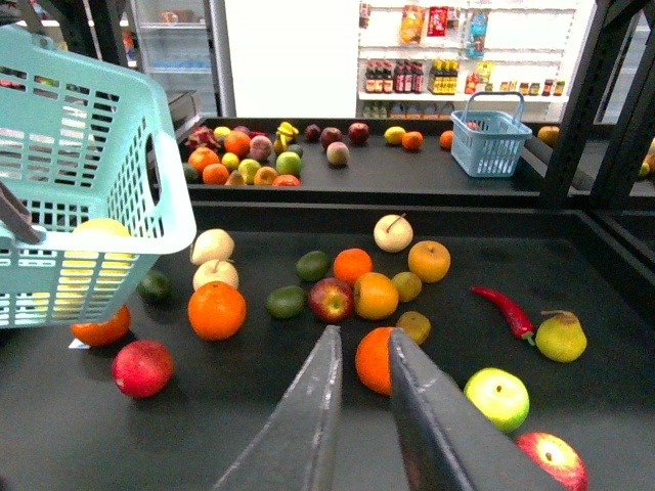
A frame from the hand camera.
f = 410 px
ok so point (89, 342) and point (564, 446), which one is further away from the camera in this shot Answer: point (89, 342)
Which of point (512, 145) and point (96, 102) is the camera farther from? Answer: point (512, 145)
what depth is point (398, 341) at
Give it in cm. Answer: 9.0
How much is the distance from point (512, 145) to point (329, 315)? Give it in cm. Answer: 95.3
What is the distance between the camera and point (329, 315)? Give it in cm. Answer: 69.8
Give the 3D distance separating point (398, 341) and point (89, 342). Give it in cm. Answer: 68.5
What's the 3D distance point (564, 446) to point (216, 317)? Give it in cm. Answer: 49.7
